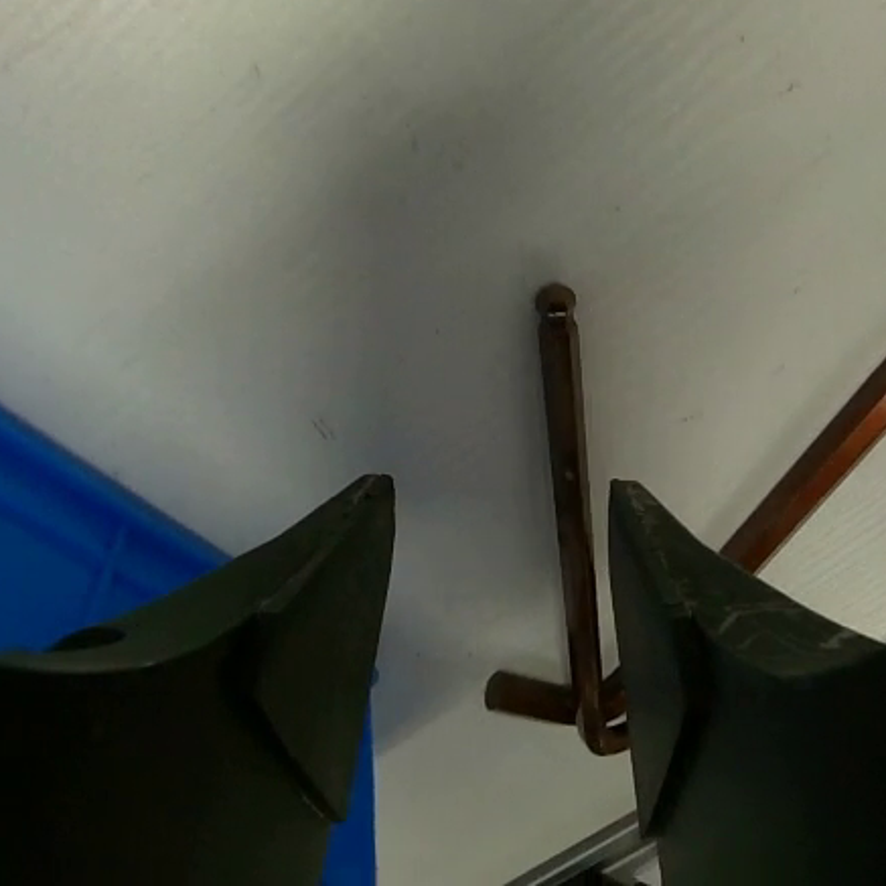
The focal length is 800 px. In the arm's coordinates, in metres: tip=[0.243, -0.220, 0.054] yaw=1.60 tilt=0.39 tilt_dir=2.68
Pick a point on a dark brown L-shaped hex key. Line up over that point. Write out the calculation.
Dark brown L-shaped hex key: pixel (593, 702)
Spot straight below the gripper: (470, 388)
Offset right in the image: about 0.031 m
Offset up in the image: about -0.106 m
Image right, in the arm's axes = (cos(yaw), sin(yaw)) = (cos(1.60), sin(1.60)) = (-0.029, 1.000)
Image up, in the arm's axes = (-sin(yaw), cos(yaw)) = (-1.000, -0.029)
Move = offset right * image right + offset up * image up = 0.031 * (-0.029, 1.000) + (-0.106) * (-1.000, -0.029) = (0.105, 0.034) m
Goal = tip + move = (0.243, -0.220) + (0.105, 0.034) = (0.348, -0.186) m
Distance to move = sqrt(0.105^2 + 0.034^2) = 0.110 m
Lined up to begin with (within 0.02 m)? 0.110 >= 0.02, so no
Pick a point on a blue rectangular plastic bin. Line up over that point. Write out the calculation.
Blue rectangular plastic bin: pixel (21, 550)
Spot straight below the gripper: (470, 388)
Offset right in the image: about -0.090 m
Offset up in the image: about -0.008 m
Image right, in the arm's axes = (cos(yaw), sin(yaw)) = (cos(1.60), sin(1.60)) = (-0.029, 1.000)
Image up, in the arm's axes = (-sin(yaw), cos(yaw)) = (-1.000, -0.029)
Move = offset right * image right + offset up * image up = -0.090 * (-0.029, 1.000) + (-0.008) * (-1.000, -0.029) = (0.011, -0.090) m
Goal = tip + move = (0.243, -0.220) + (0.011, -0.090) = (0.254, -0.310) m
Distance to move = sqrt(0.011^2 + (-0.090)^2) = 0.091 m
Lined up to begin with (within 0.02 m)? 0.091 >= 0.02, so no
